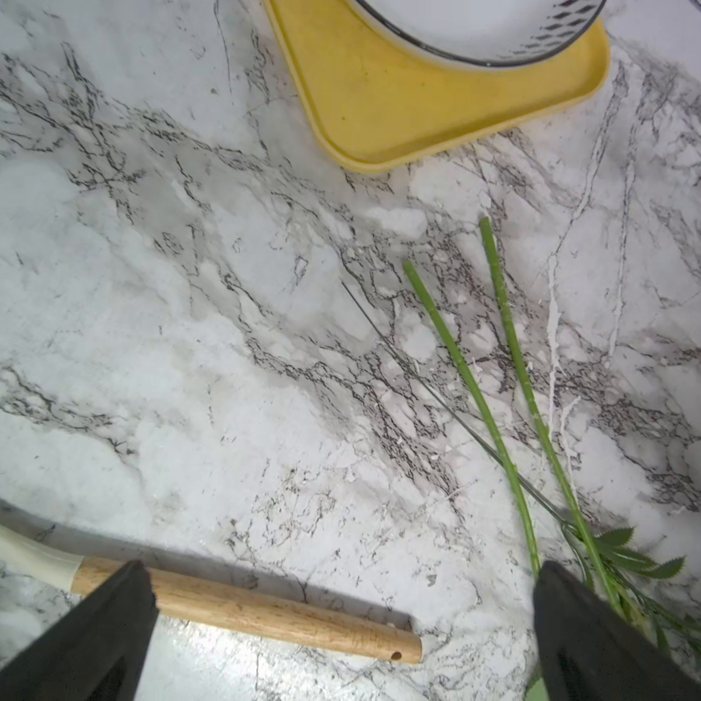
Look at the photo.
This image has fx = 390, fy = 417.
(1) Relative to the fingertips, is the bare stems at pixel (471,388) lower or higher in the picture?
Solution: higher
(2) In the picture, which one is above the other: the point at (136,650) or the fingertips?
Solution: the fingertips
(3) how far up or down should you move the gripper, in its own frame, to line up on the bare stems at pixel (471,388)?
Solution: down 33 mm
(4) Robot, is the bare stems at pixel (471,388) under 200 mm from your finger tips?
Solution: yes
